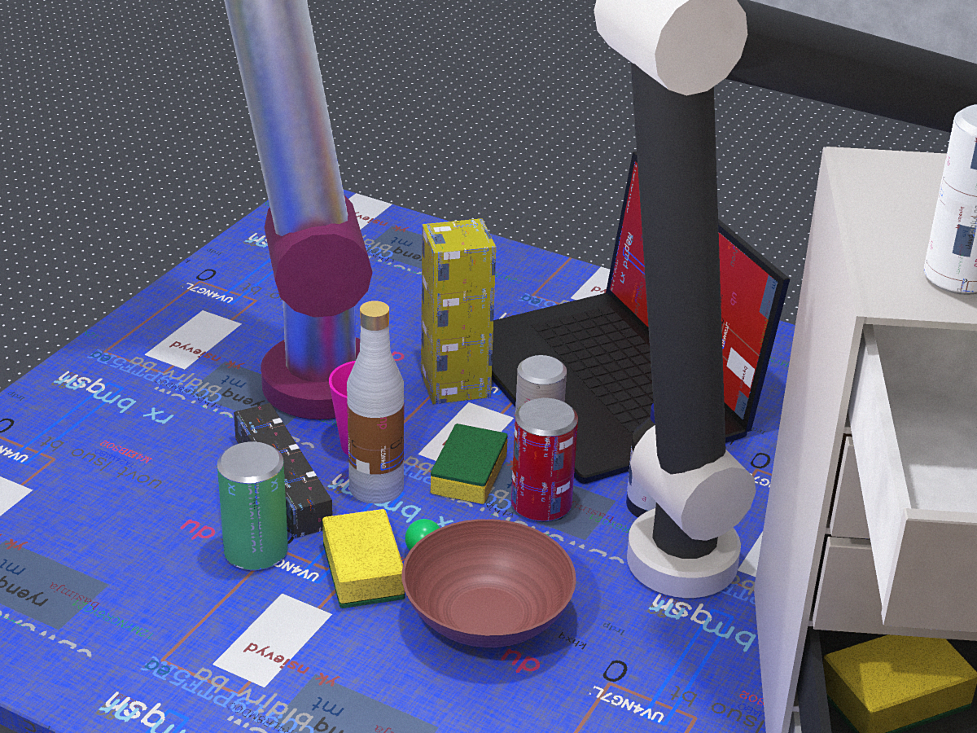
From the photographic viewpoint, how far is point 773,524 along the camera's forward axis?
161.8cm

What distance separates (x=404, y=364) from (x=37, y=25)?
117.19 inches

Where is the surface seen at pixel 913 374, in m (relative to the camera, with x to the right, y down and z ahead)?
(0.331, 0.006, 1.314)

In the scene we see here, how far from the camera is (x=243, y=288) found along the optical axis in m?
2.18

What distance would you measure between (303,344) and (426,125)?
2348 mm

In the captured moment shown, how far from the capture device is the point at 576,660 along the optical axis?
1642 millimetres

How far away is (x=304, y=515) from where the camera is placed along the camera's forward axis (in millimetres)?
1768

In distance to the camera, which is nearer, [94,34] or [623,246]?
[623,246]

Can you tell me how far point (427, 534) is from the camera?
171.0 centimetres

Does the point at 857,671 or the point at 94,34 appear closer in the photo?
the point at 857,671

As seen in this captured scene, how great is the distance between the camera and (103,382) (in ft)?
6.57

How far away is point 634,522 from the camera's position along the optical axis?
5.798 ft

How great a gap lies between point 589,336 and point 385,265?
318 millimetres

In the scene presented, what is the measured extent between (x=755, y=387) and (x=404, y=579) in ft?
1.64

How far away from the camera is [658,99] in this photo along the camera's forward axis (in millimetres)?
1397

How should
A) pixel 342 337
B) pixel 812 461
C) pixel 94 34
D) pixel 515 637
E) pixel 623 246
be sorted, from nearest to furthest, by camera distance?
pixel 812 461, pixel 515 637, pixel 342 337, pixel 623 246, pixel 94 34

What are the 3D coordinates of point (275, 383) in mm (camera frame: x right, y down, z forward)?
(-246, 19, 1951)
